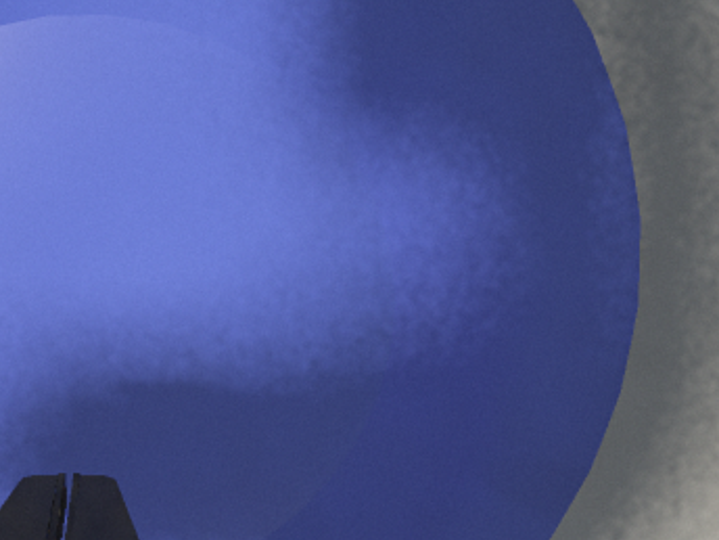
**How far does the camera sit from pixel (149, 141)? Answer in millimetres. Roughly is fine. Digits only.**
139

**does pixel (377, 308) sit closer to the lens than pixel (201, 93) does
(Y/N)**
N.

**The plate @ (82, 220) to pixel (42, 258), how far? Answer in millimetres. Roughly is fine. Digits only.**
10

